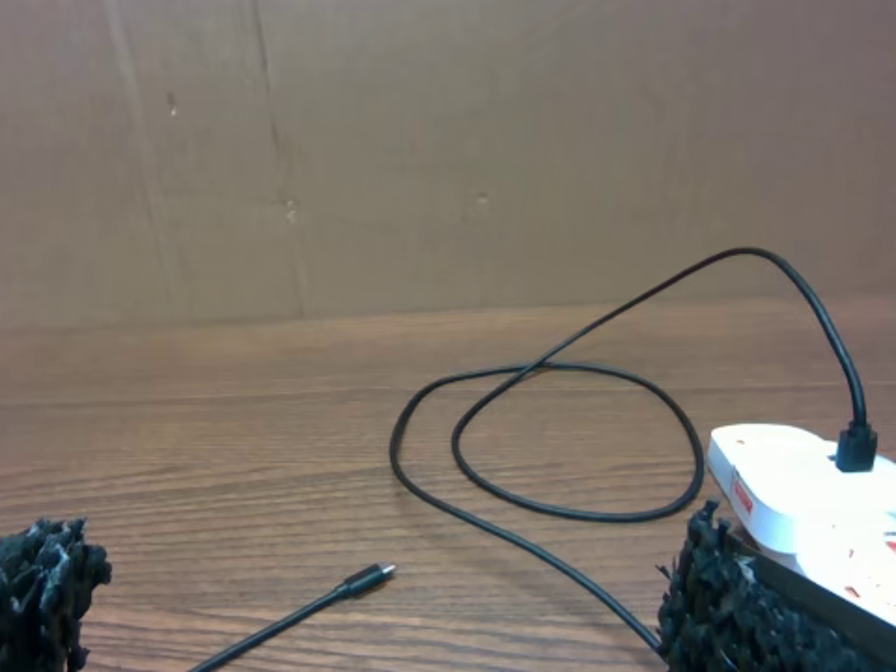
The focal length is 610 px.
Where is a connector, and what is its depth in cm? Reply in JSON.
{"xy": [857, 439], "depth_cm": 28.0}
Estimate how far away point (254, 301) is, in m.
0.66
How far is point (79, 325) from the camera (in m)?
0.70
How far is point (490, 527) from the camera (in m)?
0.34
